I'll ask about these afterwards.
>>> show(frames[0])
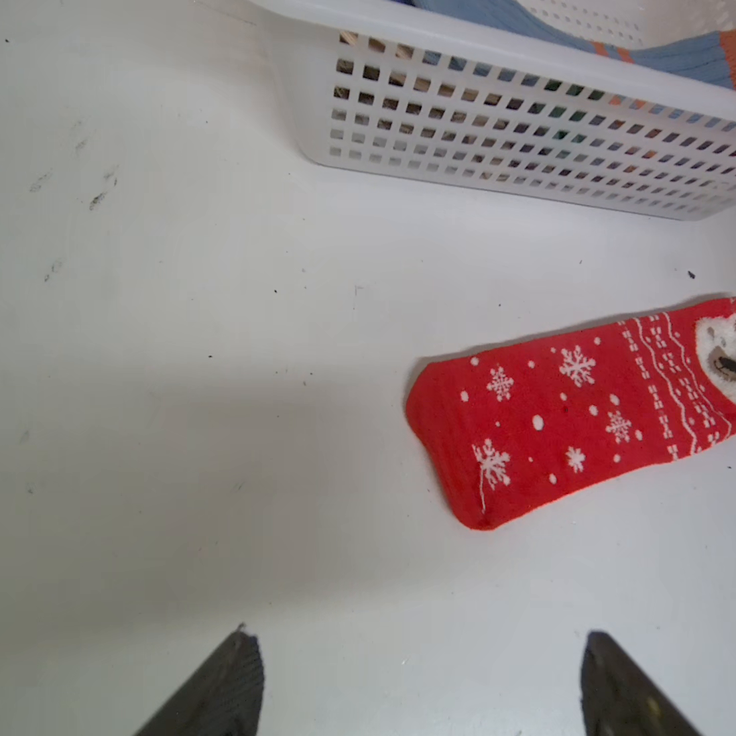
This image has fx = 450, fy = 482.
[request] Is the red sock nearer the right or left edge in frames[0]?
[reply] right
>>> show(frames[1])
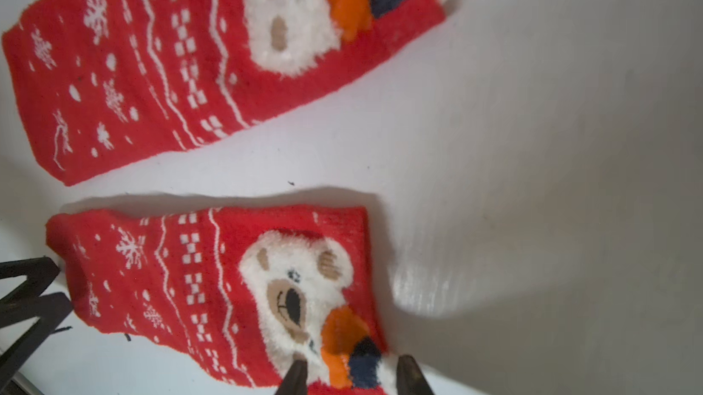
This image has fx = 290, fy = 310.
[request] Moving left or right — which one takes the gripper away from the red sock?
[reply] right
